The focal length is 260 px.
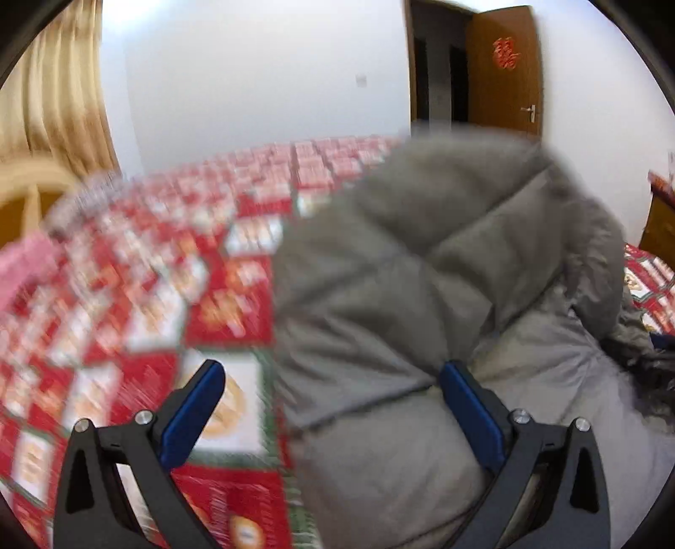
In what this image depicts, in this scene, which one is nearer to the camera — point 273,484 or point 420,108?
point 273,484

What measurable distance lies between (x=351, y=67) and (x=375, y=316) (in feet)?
7.394

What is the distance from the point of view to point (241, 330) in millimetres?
209

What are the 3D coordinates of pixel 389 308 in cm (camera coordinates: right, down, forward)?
(2.3, 0.8, 9.8)

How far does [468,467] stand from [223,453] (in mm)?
137

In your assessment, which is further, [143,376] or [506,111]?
[506,111]

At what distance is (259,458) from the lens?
127 millimetres

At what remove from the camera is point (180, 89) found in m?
1.347

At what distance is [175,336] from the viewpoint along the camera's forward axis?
20.5 cm

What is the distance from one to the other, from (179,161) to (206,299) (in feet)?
7.050

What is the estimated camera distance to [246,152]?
106.8cm

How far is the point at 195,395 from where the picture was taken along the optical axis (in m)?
0.079

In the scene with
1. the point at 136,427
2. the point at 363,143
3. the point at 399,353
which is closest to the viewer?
the point at 136,427

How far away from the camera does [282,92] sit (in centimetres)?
156.3

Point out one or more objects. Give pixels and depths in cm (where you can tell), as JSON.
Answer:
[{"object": "grey padded coat", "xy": [401, 296]}, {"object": "open wooden door", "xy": [504, 71]}, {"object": "white wall", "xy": [261, 71], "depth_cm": 142.4}]

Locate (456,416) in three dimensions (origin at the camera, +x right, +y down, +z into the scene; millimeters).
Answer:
(49, 50, 83)

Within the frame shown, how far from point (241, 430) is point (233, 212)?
36.8 cm

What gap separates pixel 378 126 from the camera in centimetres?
183.5
